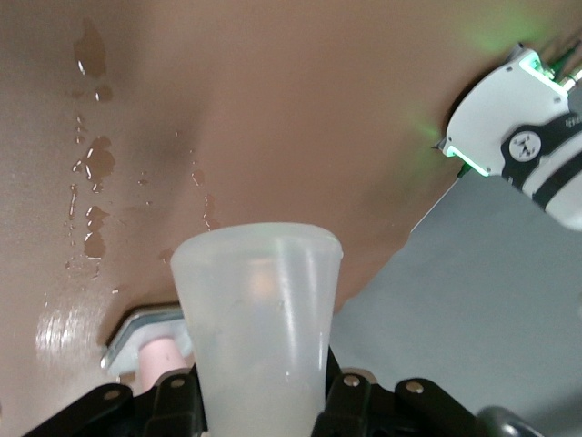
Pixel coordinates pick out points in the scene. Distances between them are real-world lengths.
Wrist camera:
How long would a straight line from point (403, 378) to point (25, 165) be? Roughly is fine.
1.77 meters
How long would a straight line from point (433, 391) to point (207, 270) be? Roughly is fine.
0.08 meters
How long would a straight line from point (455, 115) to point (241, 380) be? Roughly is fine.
0.53 meters
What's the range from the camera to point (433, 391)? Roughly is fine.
0.11 meters
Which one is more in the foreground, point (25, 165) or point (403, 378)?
Point (25, 165)
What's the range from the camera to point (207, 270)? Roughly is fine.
0.12 meters
